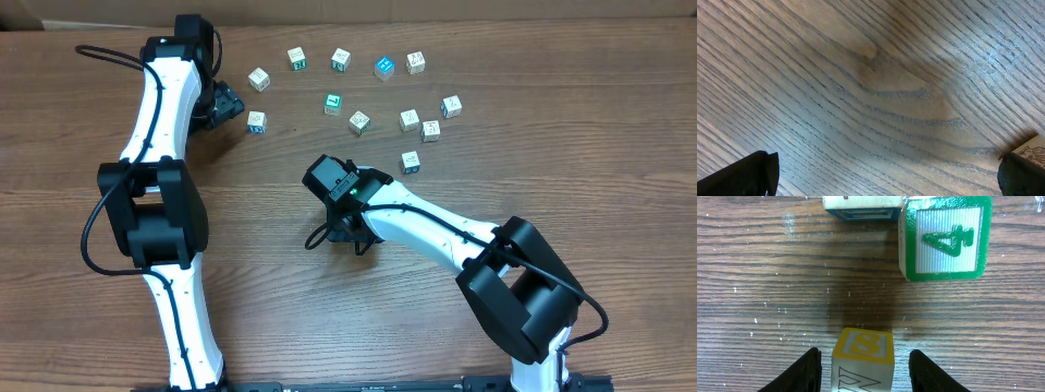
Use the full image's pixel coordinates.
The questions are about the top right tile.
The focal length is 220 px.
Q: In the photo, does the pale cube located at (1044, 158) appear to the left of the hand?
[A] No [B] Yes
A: A
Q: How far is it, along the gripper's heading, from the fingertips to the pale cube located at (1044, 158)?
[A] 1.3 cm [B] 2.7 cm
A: B
